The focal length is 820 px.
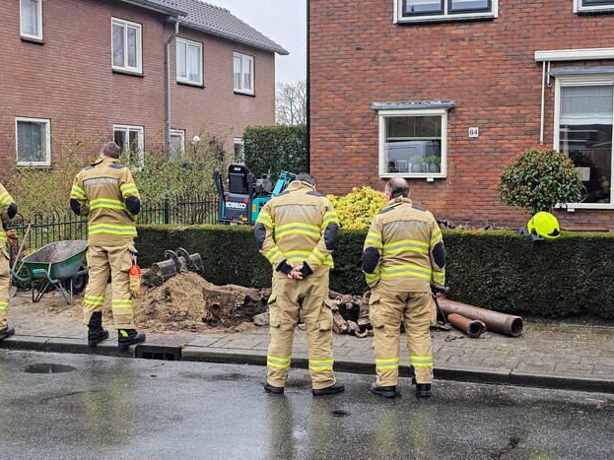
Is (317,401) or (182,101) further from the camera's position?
(182,101)

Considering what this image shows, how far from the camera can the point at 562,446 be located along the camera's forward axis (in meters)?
5.43

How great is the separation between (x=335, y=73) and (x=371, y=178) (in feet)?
6.31

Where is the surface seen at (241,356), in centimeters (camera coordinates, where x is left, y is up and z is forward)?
(63, -123, 803)

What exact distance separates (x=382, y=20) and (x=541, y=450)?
32.2ft

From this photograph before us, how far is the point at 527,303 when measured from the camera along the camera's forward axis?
9.31m

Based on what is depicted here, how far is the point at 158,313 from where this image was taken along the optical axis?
9.51 meters

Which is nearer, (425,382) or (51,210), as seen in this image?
(425,382)

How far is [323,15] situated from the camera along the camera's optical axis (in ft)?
46.4

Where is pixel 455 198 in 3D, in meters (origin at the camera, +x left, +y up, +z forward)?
(-2.49, 0.53, 13.71)

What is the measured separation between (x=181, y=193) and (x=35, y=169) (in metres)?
3.25

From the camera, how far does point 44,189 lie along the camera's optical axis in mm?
14863

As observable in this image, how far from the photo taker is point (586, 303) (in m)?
9.11

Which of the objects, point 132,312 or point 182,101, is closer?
point 132,312

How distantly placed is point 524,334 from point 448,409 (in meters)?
2.71

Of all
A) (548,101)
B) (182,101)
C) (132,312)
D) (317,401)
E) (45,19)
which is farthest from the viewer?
(182,101)

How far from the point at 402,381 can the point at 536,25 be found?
7906 mm

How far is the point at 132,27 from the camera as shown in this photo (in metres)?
23.2

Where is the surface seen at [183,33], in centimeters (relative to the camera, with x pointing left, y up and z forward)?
(382, 609, 2555)

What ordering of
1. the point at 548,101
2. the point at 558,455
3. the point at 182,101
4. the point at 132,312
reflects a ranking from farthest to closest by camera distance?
1. the point at 182,101
2. the point at 548,101
3. the point at 132,312
4. the point at 558,455

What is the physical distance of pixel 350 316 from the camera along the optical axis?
9.24 meters

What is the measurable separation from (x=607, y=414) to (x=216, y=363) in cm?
367

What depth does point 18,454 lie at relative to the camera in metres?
5.25
